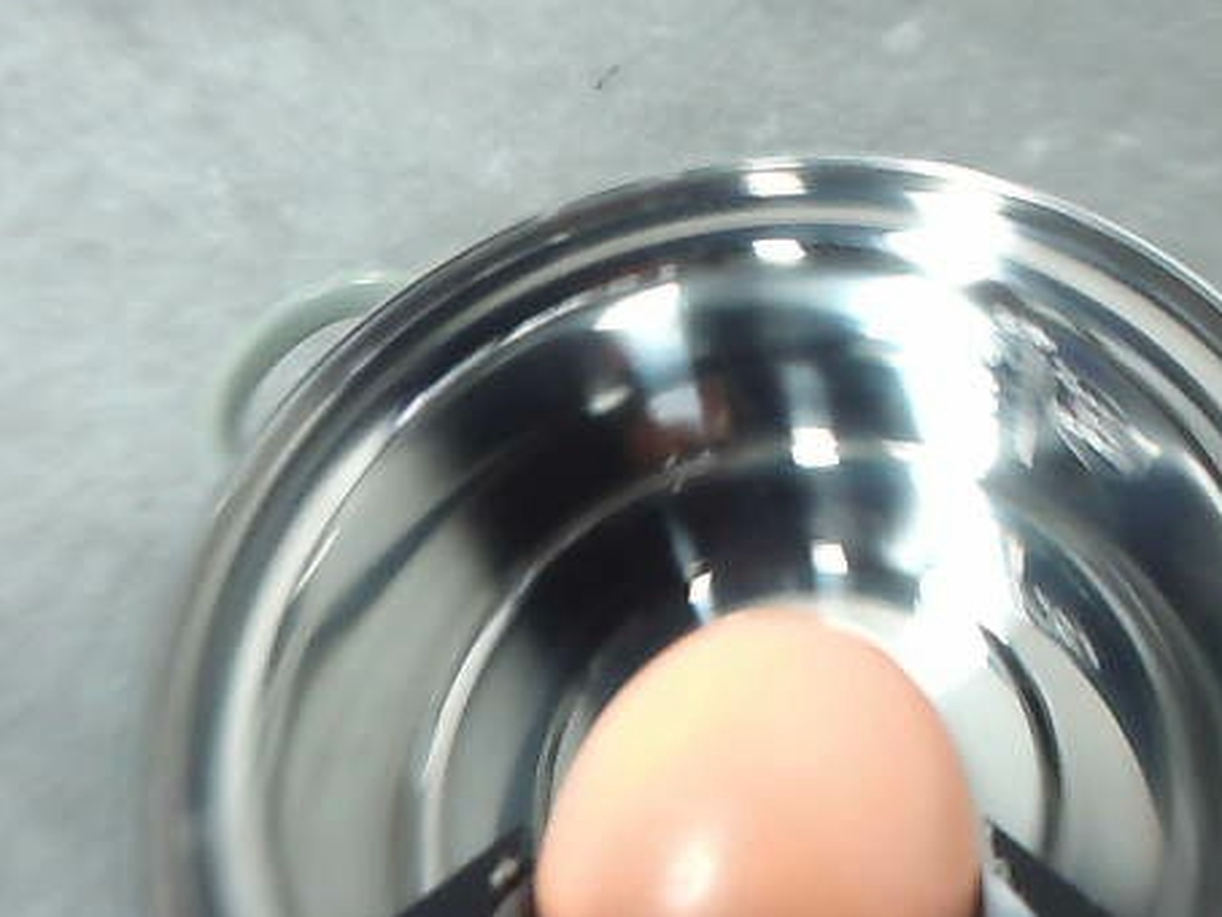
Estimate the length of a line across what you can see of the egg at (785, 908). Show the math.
Real size ~ 4.0 cm
Edges: (535, 908), (975, 908)
Size in pixels = 975 - 535 = 440 px
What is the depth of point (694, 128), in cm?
47.5
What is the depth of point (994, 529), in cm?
30.7
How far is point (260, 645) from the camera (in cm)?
26.1
